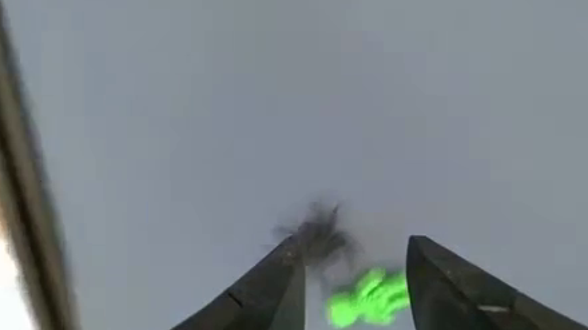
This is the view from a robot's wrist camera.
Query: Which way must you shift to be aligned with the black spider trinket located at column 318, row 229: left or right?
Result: left
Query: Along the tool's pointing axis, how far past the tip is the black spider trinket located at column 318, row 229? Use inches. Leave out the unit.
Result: 2.2
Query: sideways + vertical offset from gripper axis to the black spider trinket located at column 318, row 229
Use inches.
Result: 0.4 left / 0.8 down
